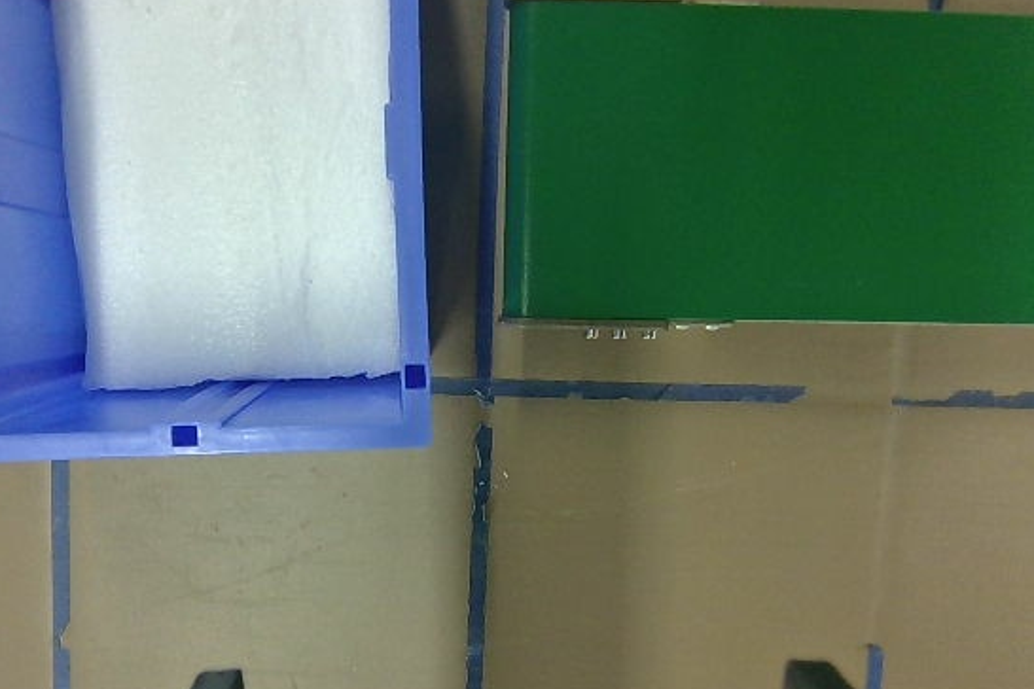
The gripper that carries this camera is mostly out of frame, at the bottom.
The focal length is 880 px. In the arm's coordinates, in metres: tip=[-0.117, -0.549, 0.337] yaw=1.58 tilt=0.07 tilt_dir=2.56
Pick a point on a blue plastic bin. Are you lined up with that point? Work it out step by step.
Blue plastic bin: at (2, 282)
Where the gripper would land: (443, 439)
Gap right in the picture ~ -0.198 m
Gap up in the picture ~ 0.089 m
Picture right, in the arm's axes = (cos(yaw), sin(yaw)) = (cos(1.58), sin(1.58)) = (-0.009, 1.000)
Picture up, in the arm's axes = (-sin(yaw), cos(yaw)) = (-1.000, -0.009)
Move = gap right * picture right + gap up * picture up = -0.198 * (-0.009, 1.000) + 0.089 * (-1.000, -0.009) = (-0.087, -0.199) m
Target = tip + move = (-0.117, -0.549) + (-0.087, -0.199) = (-0.204, -0.748) m
Distance to move = sqrt((-0.087)**2 + (-0.199)**2) = 0.217 m
Lined up (within 0.02 m)? 0.217 >= 0.02, so no
